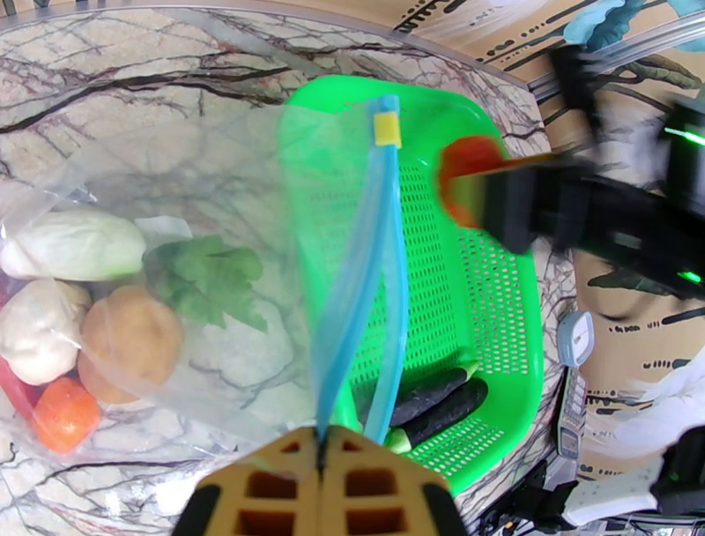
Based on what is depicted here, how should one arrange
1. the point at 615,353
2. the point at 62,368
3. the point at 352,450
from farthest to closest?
1. the point at 615,353
2. the point at 62,368
3. the point at 352,450

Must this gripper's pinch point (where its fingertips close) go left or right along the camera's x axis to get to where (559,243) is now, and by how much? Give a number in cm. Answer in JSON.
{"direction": "right", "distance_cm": 14.2}

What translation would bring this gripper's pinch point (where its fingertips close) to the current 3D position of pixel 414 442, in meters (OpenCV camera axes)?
(0.086, 0.132, 0.243)

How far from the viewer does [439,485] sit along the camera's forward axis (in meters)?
0.060

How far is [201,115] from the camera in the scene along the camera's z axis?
1.038 feet

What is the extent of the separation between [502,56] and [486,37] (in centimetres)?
8.0

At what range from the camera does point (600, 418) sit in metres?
0.586

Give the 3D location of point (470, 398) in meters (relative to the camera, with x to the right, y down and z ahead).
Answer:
(0.161, 0.154, 0.374)

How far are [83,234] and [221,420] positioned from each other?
188mm

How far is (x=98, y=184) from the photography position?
26.6 centimetres

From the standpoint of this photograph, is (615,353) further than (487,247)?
Yes

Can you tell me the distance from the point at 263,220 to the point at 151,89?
0.175 meters

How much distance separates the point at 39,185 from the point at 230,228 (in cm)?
18.9

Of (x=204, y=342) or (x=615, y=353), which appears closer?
(x=204, y=342)

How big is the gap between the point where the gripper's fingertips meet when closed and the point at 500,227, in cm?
17.5

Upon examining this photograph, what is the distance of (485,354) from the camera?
411 millimetres

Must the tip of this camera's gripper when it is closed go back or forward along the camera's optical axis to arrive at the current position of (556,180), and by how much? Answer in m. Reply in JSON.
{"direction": "forward", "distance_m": 0.095}

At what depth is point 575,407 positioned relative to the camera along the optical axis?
1.808 ft

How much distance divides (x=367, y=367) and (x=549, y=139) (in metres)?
0.629

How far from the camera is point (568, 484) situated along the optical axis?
402 mm

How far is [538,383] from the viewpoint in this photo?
1.180 feet

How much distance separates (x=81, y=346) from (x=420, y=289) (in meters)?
0.335

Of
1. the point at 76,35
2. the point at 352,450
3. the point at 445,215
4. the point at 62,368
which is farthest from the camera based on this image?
the point at 445,215

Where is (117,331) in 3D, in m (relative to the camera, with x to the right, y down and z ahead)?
(-0.156, 0.051, 0.239)

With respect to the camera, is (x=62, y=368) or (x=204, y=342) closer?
(x=62, y=368)

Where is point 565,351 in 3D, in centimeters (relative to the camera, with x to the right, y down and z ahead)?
(42.9, 16.0, 54.3)

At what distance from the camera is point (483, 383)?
0.392 m
